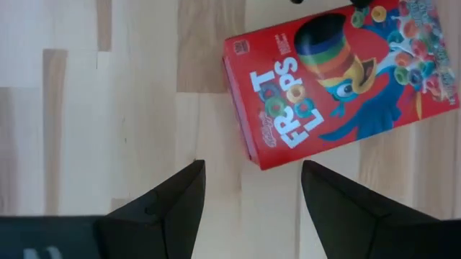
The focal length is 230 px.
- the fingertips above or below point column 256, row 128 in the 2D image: Below
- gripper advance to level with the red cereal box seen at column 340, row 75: 3.3 centimetres
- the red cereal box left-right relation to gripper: Right
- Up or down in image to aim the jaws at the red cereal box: Up
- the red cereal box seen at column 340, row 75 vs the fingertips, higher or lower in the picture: Higher
